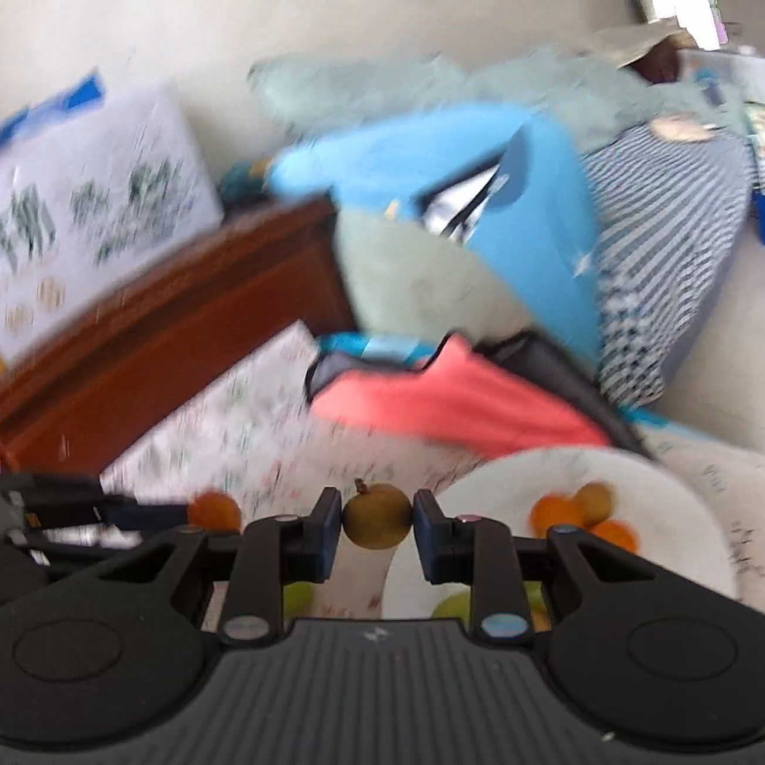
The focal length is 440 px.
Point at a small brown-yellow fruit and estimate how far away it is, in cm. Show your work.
Position in the image: (379, 514)
Endpoints: (371, 549), (382, 484)
Span in pixels = √((382 − 371)² + (549 − 484)²) = 66 px
Physical span ≈ 2.2 cm
Distance from the camera = focal length × physical span / span in pixels = 440 × 2.2 / 66 = 14.7 cm
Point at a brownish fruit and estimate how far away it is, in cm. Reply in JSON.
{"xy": [594, 498], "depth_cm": 23.0}
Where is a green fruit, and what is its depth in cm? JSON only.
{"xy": [457, 606], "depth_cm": 20.4}
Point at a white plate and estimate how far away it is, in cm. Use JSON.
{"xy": [679, 535], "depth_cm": 20.5}
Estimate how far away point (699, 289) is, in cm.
63.0
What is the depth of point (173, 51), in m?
0.555
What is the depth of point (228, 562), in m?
0.085
